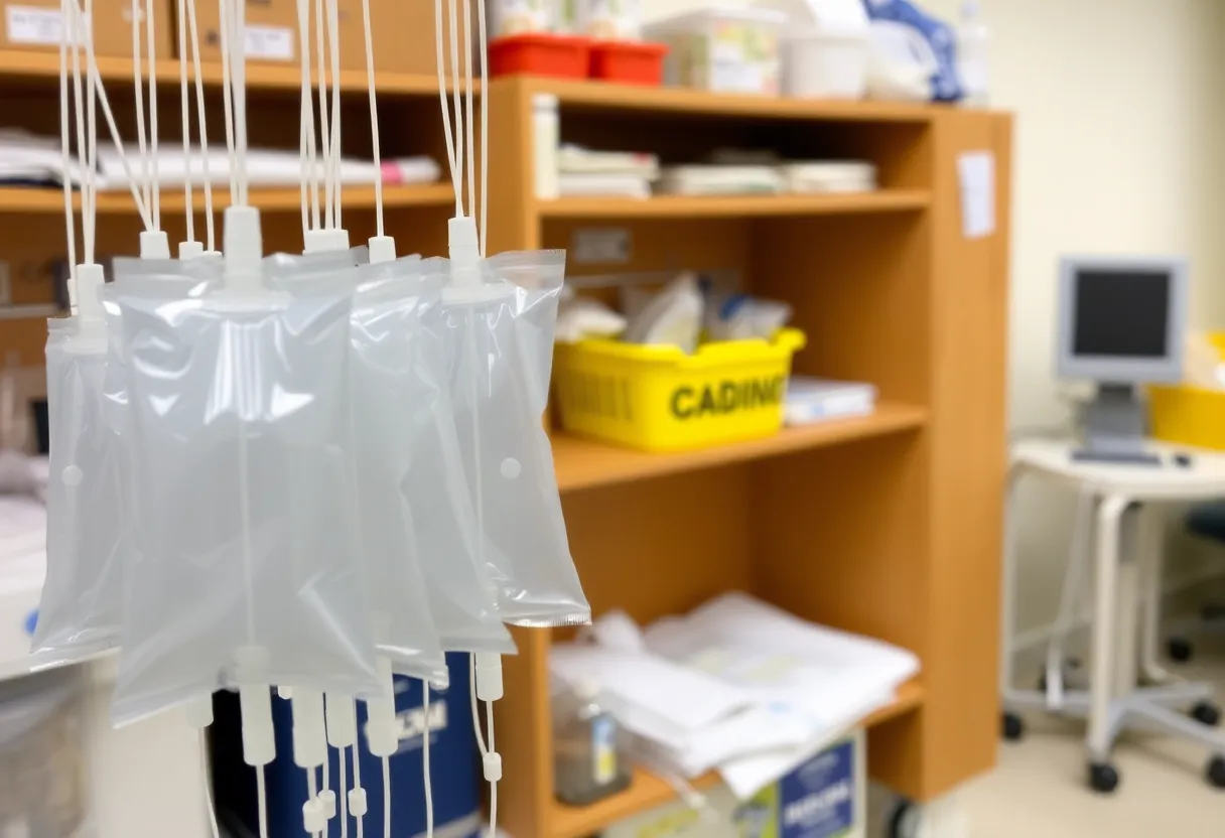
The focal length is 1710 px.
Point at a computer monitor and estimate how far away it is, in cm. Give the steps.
Location: (1120, 343)
Endpoints: (1112, 460), (1127, 260)
Size in pixels = sqrt((1127 - 1112)^2 + (460 - 260)^2) = 201 px
Real size: about 35.9 cm
Depth = focal length * real size / size in pixels = 1710 * 35.9 / 201 = 305.4 cm
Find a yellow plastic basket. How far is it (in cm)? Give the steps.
Location: (674, 392)
Endpoints: (559, 397), (784, 387)
Size in pixels = sqrt((784 - 559)^2 + (397 - 387)^2) = 225 px
Real size: about 29.9 cm
Depth = focal length * real size / size in pixels = 1710 * 29.9 / 225 = 227.2 cm
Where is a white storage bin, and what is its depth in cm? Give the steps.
Location: (723, 49)
Endpoints: (647, 38), (779, 55)
Size in pixels = sqrt((779 - 647)^2 + (55 - 38)^2) = 133 px
Real size: about 17.5 cm
Depth = focal length * real size / size in pixels = 1710 * 17.5 / 133 = 225.0 cm
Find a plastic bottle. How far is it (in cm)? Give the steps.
Location: (587, 747)
Endpoints: (579, 681), (591, 803)
Size in pixels = sqrt((591 - 579)^2 + (803 - 681)^2) = 123 px
Real size: about 15.9 cm
Depth = focal length * real size / size in pixels = 1710 * 15.9 / 123 = 221.0 cm
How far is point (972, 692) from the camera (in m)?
2.617
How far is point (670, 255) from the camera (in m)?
2.617
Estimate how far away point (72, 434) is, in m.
1.329
